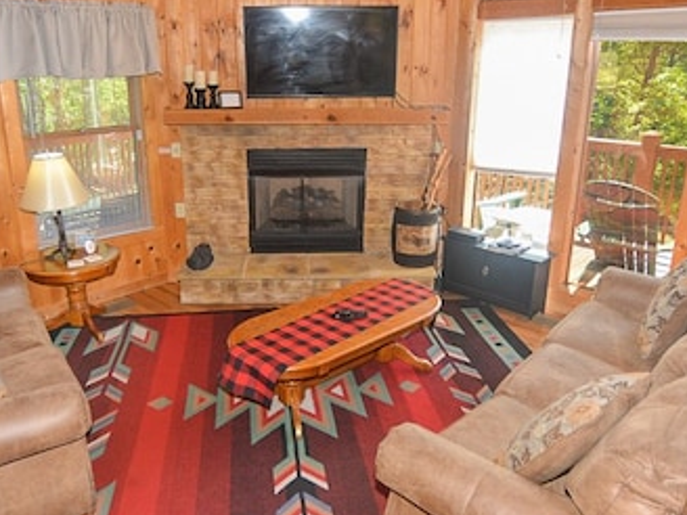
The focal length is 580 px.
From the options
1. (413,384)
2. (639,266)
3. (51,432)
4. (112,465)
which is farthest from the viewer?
(639,266)

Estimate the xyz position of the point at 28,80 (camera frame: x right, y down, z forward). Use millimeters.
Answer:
(-2284, -1284, 4014)

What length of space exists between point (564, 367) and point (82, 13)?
3856 mm

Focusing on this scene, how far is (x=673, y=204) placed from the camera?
14.2 ft

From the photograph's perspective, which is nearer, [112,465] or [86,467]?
[86,467]

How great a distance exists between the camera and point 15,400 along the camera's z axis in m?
2.15

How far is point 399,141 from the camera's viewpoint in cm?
476

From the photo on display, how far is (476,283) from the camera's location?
461cm

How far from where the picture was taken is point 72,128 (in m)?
4.33

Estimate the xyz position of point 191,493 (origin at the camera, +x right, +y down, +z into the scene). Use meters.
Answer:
(-0.70, 1.07, 2.67)

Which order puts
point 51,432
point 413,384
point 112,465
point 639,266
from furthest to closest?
point 639,266, point 413,384, point 112,465, point 51,432

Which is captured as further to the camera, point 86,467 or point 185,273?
point 185,273

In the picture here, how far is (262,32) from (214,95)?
2.06ft

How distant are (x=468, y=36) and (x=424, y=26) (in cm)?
36

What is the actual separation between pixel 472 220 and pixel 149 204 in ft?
9.12

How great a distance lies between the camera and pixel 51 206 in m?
3.47

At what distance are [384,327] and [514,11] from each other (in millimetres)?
2734

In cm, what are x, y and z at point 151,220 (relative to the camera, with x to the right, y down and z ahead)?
(-165, -32, 487)

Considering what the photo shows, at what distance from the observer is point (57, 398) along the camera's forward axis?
2182 millimetres

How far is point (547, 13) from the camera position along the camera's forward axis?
420 cm

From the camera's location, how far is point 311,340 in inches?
120

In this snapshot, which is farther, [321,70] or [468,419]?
[321,70]

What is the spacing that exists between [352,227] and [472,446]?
2934 mm
